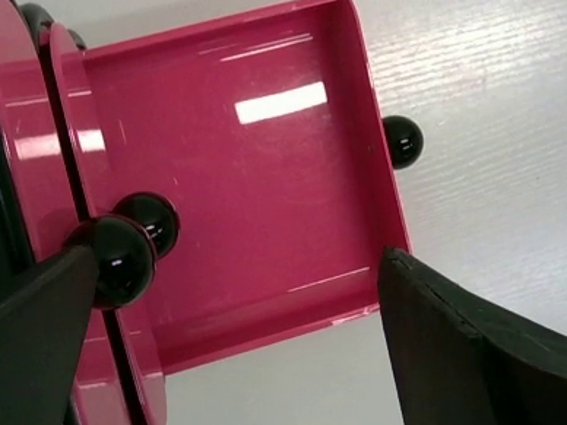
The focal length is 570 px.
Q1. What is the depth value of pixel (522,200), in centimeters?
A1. Around 36.1cm.

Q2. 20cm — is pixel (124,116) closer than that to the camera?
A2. No.

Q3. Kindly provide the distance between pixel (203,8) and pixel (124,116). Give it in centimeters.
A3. About 7.7cm.

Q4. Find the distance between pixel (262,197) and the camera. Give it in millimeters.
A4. Approximately 332mm.

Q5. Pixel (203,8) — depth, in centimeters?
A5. Roughly 32.1cm from the viewpoint.

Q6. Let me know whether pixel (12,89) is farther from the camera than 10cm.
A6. Yes.

